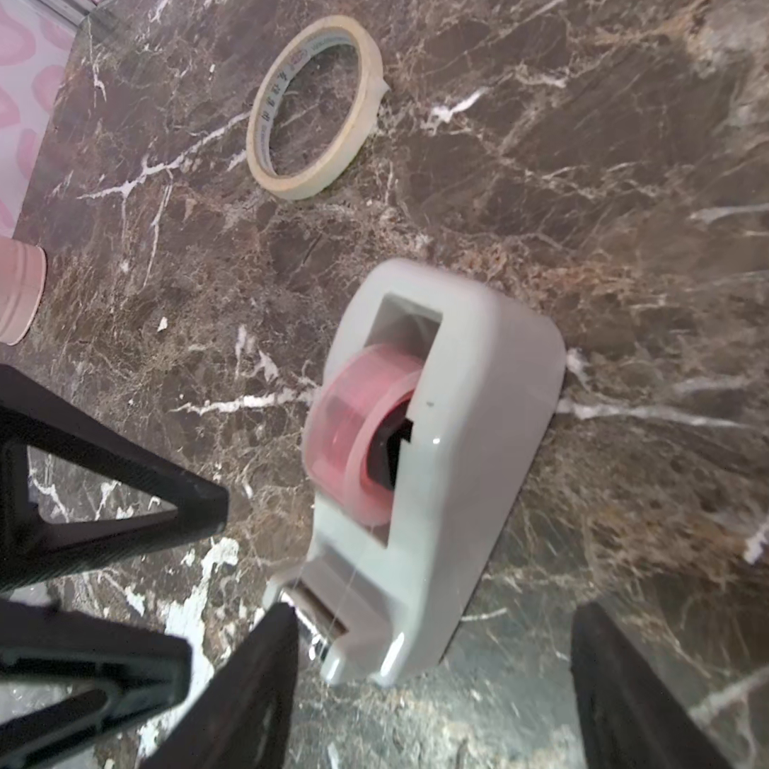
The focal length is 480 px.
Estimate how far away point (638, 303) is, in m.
0.147
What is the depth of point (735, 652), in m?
0.119
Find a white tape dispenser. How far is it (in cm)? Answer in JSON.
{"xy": [446, 366], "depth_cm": 12.2}
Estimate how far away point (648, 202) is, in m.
0.151
